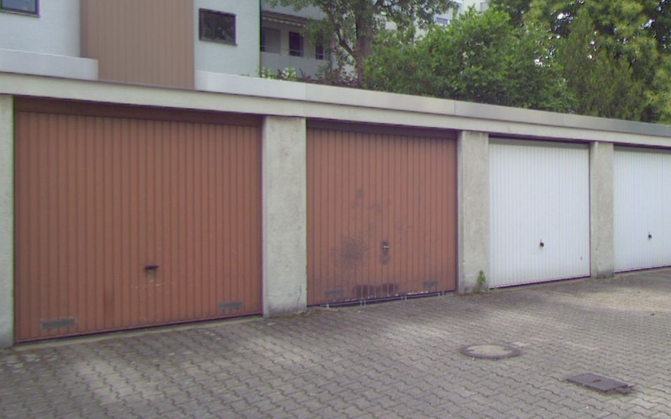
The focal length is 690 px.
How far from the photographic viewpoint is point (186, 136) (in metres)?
7.85

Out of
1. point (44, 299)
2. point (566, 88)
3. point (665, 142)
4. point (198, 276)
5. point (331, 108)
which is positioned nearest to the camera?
point (44, 299)

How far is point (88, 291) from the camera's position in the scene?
736cm

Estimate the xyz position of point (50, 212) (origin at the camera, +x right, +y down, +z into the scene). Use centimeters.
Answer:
(-270, 2, 720)

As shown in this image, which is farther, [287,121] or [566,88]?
[566,88]

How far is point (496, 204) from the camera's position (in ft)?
33.4

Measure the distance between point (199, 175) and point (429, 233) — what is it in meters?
3.28

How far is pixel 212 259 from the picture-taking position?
799 centimetres

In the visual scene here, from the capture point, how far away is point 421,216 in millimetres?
9502

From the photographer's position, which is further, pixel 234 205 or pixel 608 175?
pixel 608 175

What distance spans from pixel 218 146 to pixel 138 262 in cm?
146

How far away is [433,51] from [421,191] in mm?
9533

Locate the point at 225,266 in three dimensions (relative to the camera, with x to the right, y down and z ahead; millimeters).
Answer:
(-1200, 614, 8079)

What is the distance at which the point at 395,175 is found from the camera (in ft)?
30.4

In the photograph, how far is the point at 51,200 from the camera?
7.18 m

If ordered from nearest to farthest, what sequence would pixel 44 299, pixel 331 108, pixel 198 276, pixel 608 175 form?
1. pixel 44 299
2. pixel 198 276
3. pixel 331 108
4. pixel 608 175

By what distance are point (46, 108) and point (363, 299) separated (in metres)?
4.14

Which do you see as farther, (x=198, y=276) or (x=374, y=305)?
(x=374, y=305)

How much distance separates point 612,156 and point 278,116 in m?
6.29

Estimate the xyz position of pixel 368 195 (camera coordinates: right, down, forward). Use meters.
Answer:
(0.44, -0.17, 9.06)

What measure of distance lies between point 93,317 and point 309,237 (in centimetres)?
250

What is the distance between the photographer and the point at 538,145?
10674 millimetres

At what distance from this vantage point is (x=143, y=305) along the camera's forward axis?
7644 millimetres
